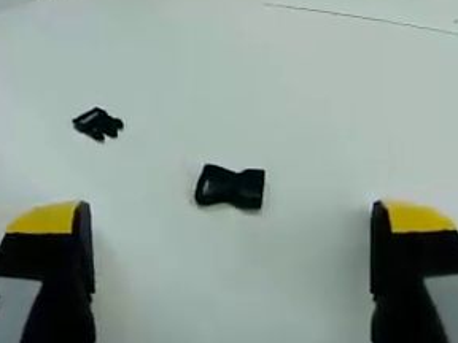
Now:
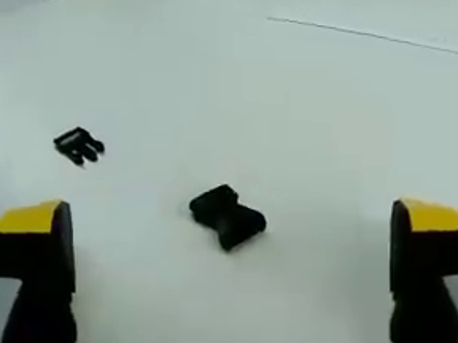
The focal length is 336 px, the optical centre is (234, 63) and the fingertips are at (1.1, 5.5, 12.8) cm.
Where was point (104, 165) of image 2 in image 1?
[123, 141]
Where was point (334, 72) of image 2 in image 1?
[331, 52]
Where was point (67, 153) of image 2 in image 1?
[87, 131]
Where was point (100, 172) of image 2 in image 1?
[119, 148]
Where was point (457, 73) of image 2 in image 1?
[447, 51]
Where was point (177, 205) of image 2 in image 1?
[190, 176]
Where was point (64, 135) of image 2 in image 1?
[83, 115]
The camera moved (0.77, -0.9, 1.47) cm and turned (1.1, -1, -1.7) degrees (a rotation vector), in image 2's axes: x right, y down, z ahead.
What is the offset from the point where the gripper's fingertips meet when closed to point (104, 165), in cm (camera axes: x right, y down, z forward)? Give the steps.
In image 1: (123, 141)
Lens distortion: too large to triangulate
Depth by eye ~ 16.5 cm
Right of the camera ~ -7.0 cm
Down from the camera ~ 5.5 cm
From the fingertips = (right, down, depth) - fingertips = (-7.0, 5.5, 16.5) - (1.1, 5.5, 12.8) = (-8.1, 0.0, 3.7) cm
If I closed now, would that point be between the fingertips? no
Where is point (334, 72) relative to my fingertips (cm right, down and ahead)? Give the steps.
In image 1: (331, 52)
Lens distortion: small
Corrected for the turn = (331, 52) rotated by (-1.1, 1, 1.7) degrees = (338, 61)
Parallax in y = 61 - 72 = -11 px
Pixels from centre = 61 - 63 = -2 px
Depth = (focal length * move down - pixels from centre * move ahead) / parallax = (336 * (-0.9) - (-2) * 1.47) / (-11) = (-302.4 - (-2.94)) / (-11) = -299.46 / (-11) = 27.2 cm
Right of the camera ~ 8.4 cm
Down from the camera ~ 0.8 cm
From the fingertips = (right, down, depth) - fingertips = (8.4, 0.8, 27.2) - (1.1, 5.5, 12.8) = (7.3, -4.7, 14.4) cm
If I closed now, would that point be between the fingertips? no
